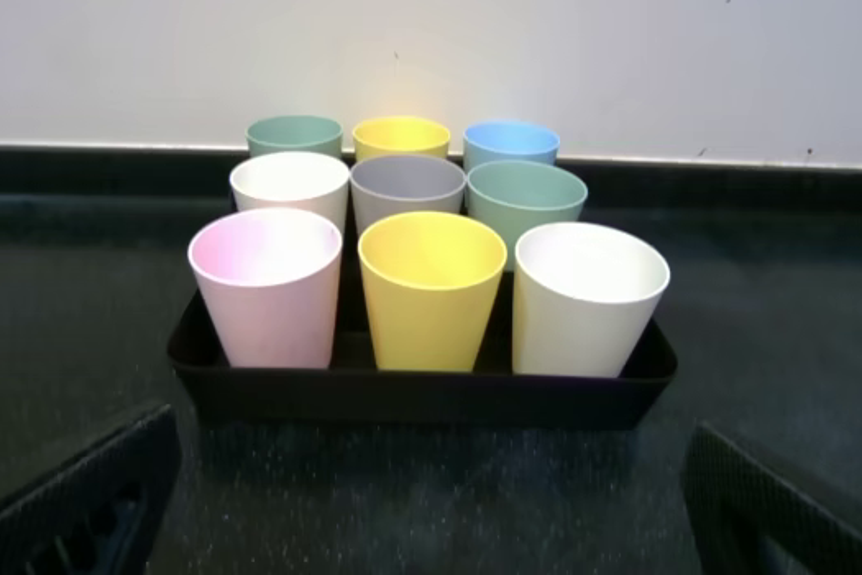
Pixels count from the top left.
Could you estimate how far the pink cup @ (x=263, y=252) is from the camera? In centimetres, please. 29.4 cm, roughly.
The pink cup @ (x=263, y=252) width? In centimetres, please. About 6.5 cm, judging by the image.
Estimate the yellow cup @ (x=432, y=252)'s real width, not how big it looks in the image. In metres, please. Looks like 0.063 m.
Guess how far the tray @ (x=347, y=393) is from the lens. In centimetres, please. Around 27.0 cm.
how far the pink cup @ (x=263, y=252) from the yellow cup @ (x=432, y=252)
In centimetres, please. That's roughly 9.4 cm.
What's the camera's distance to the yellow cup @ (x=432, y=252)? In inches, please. About 11.8 in.
